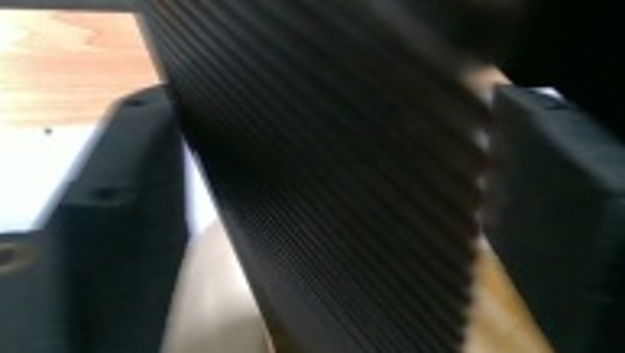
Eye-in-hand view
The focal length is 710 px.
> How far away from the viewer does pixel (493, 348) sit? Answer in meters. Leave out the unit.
0.169
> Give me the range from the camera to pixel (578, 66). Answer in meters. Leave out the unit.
1.242
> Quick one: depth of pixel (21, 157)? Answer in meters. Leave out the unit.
0.251
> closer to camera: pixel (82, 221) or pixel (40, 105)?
pixel (82, 221)
